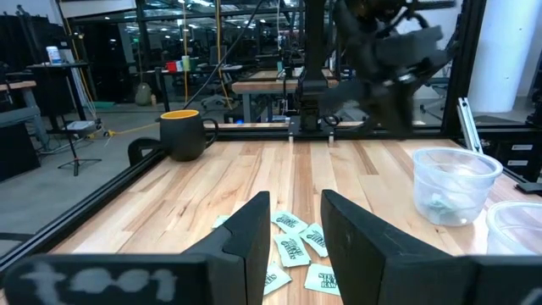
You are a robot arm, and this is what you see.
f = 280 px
Robot, how far are your fingertips from the pale packet at (284, 219)? Report lengths in m. Just the number.
0.311
